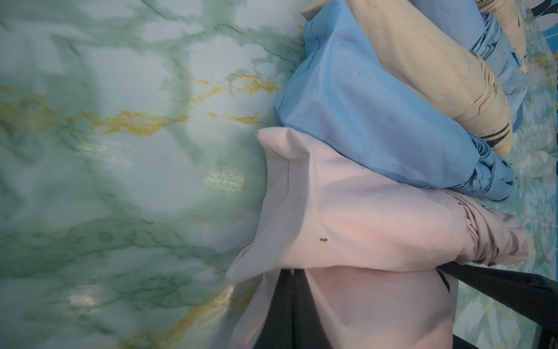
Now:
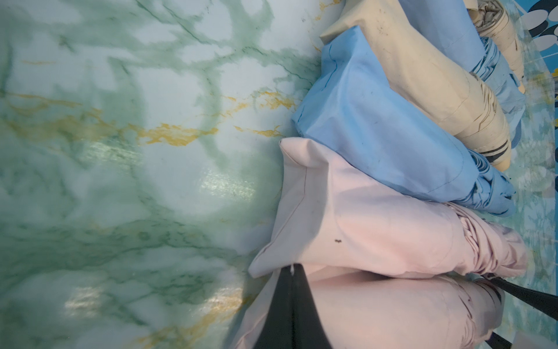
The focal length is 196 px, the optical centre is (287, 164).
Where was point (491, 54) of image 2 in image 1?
[492, 31]
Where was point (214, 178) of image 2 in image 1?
[186, 170]
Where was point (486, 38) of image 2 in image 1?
[486, 14]
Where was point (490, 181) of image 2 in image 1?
[490, 167]
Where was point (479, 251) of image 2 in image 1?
[479, 240]
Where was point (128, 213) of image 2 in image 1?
[85, 212]
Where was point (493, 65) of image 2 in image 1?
[494, 43]
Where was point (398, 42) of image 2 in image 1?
[389, 14]
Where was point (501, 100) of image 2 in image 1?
[502, 80]
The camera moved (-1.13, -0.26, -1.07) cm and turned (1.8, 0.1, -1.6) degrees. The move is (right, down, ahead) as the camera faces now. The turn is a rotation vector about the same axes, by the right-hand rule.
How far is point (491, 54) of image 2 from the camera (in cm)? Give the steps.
Same point in image 1: (492, 31)
Lens distortion: small, but non-square pixels can throw off triangulation
Depth by eye ≈ 22.3 cm
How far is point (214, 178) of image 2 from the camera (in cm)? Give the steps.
Same point in image 1: (186, 170)
Lens distortion: small
With the camera's turn undone = (186, 170) rotated by (-1.8, -0.1, 1.6) degrees = (185, 173)
Shift in x = 185 - 214 = -29 px
Pixels from centre = 185 - 287 = -102 px
Depth = (focal length · move right - pixels from centre · move ahead) / shift = (196 · (-1.13) - (-102) · (-1.07)) / (-29) = (-221.48 - 109.14) / (-29) = -330.62 / (-29) = 11.4 cm
